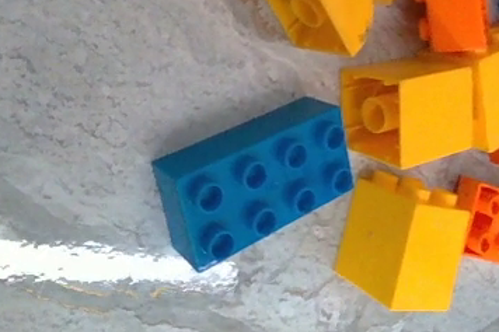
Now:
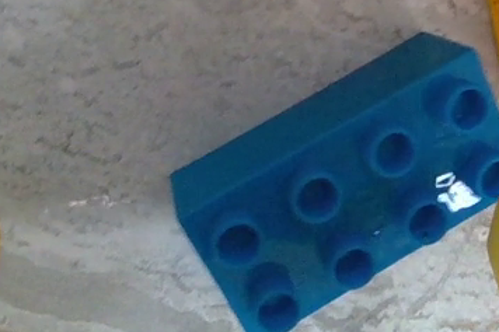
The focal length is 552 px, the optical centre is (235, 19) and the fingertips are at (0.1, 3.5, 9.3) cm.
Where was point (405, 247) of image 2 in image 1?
[289, 217]
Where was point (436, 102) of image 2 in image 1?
[320, 132]
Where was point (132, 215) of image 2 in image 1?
[122, 186]
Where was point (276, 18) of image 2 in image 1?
[232, 73]
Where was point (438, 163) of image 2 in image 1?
[315, 167]
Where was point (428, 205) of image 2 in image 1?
[308, 190]
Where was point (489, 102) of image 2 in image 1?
[343, 137]
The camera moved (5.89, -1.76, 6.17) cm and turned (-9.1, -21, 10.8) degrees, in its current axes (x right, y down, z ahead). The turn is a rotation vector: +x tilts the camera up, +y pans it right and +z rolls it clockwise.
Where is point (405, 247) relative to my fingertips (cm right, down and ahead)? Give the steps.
Same point in image 1: (289, 217)
Lens distortion: small
With the camera's turn undone = (289, 217) rotated by (9.1, 21, -10.8) degrees = (535, 105)
Shift in y = 105 - 247 = -142 px
Pixels from centre = 105 - 19 = 86 px
Depth = (focal length · move down - pixels from centre · move ahead) / shift = (552 · (-1.76) - 86 · 6.17) / (-142) = (-971.52 - 530.62) / (-142) = -1502.14 / (-142) = 10.6 cm
Right of the camera = (x - centre x) · depth / focal length = (405 - 235) · 10.6 / 552 = 3.3 cm
Down from the camera = (y - centre y) · depth / focal length = (247 - 19) · 10.6 / 552 = 4.4 cm
Offset = (right, down, depth) - fingertips = (3.3, 4.4, 10.6) - (0.1, 3.5, 9.3) = (3.2, 0.9, 1.3) cm
Would the fingertips close on that exact spot? maybe
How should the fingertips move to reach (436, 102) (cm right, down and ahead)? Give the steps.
Same point in image 1: (320, 132)
Lens distortion: small
With the camera's turn undone = (320, 132) rotated by (9.1, 21, -10.8) degrees = (561, 11)
Shift in x = 561 - 436 = 125 px
Pixels from centre = 561 - 235 = 326 px
Depth = (focal length · move right - pixels from centre · move ahead) / shift = (552 · 5.89 - 326 · 6.17) / 125 = (3251.28 - 2011.42) / 125 = 1239.86 / 125 = 9.9 cm
Right of the camera = (x - centre x) · depth / focal length = (436 - 235) · 9.9 / 552 = 3.6 cm
Down from the camera = (y - centre y) · depth / focal length = (102 - 19) · 9.9 / 552 = 1.5 cm
Offset = (right, down, depth) - fingertips = (3.6, 1.5, 9.9) - (0.1, 3.5, 9.3) = (3.5, -2.0, 0.6) cm
Would the fingertips close on that exact spot? maybe
